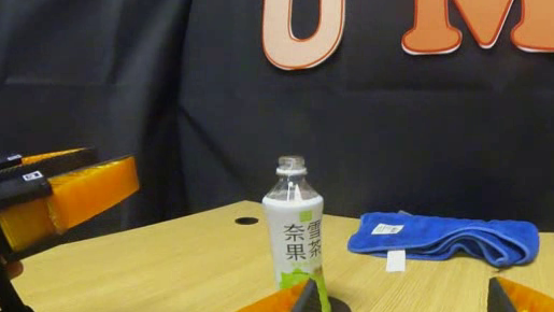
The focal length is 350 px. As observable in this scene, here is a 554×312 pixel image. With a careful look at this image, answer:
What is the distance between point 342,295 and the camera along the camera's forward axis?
39.9 centimetres

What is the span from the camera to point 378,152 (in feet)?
2.08

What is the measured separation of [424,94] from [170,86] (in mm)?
796

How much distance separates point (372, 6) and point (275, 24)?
0.909ft

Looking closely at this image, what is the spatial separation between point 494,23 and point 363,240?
474 mm

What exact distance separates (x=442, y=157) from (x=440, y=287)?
0.28 metres

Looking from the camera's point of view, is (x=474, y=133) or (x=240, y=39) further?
(x=240, y=39)

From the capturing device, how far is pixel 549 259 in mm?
354

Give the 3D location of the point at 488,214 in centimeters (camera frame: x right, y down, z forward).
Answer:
(35.9, 12.5, 50.3)

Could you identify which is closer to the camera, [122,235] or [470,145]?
[470,145]

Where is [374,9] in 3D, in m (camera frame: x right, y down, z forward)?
(0.177, -0.332, 0.603)

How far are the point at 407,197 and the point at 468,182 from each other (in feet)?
0.41

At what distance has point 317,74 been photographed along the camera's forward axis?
28.09 inches

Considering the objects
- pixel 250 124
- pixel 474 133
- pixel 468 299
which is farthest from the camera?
pixel 250 124

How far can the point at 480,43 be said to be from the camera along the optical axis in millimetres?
460

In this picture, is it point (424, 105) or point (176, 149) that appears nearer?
point (424, 105)

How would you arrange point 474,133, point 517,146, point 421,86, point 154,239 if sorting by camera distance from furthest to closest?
point 154,239 > point 421,86 > point 474,133 > point 517,146

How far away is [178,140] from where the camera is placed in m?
1.09

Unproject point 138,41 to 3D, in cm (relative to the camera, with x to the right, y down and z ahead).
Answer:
(-46.7, -37.8, 96.6)

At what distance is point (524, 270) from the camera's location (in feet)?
1.15

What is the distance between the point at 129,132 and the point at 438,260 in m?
0.87

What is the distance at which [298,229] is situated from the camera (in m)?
0.31

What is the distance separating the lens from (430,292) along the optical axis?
36.4 centimetres
